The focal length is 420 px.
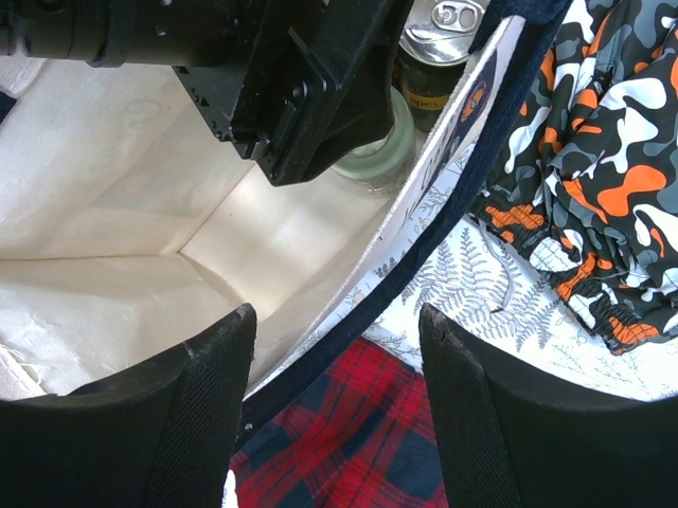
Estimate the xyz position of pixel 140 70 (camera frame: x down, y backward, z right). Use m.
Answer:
(-0.091, -0.199, -0.096)

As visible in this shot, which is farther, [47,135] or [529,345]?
[529,345]

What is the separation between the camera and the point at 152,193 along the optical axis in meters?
0.30

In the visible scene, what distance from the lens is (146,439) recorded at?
6.6cm

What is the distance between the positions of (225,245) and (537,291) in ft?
0.94

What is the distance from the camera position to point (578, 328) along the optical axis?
341 millimetres

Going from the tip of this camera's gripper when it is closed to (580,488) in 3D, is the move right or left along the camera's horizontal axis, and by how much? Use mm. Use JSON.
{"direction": "right", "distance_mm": 33}

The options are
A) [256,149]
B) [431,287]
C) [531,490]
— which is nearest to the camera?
[531,490]

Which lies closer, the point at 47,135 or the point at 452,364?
the point at 452,364

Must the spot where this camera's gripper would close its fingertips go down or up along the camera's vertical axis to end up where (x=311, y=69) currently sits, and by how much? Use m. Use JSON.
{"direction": "up", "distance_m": 0.079}

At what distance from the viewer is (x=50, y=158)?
0.20 metres

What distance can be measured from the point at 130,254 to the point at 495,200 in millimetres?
292

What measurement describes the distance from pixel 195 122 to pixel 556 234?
0.876 feet

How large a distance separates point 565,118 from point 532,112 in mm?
25

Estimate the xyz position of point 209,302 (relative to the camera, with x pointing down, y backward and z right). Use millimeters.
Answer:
(35, -331, -104)

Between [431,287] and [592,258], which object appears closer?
[592,258]

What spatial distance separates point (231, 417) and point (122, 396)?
0.05m

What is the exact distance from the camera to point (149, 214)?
12.54 inches

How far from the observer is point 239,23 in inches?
4.89

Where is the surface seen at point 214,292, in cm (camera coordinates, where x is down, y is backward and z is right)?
(2.9, -35.0, -10.5)

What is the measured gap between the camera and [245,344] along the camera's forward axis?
0.429 feet

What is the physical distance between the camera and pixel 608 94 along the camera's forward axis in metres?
0.29

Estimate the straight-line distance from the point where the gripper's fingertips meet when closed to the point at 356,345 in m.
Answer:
0.20

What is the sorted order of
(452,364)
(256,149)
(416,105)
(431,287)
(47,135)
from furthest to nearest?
1. (431,287)
2. (416,105)
3. (47,135)
4. (256,149)
5. (452,364)

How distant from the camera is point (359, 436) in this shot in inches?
12.93

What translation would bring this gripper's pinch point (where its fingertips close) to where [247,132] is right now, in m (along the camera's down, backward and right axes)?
(-0.065, -0.001, -0.032)

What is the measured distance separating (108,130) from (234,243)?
0.647 feet
